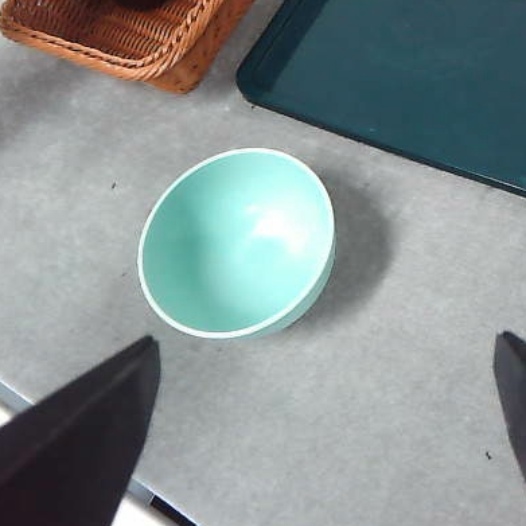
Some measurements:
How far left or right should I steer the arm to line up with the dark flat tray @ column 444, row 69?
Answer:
right by 0.083 meters
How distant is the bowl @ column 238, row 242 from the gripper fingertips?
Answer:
0.293 meters
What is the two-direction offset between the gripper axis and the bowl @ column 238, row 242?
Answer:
left by 0.060 meters; down by 0.098 meters
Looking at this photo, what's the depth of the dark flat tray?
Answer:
0.432 meters
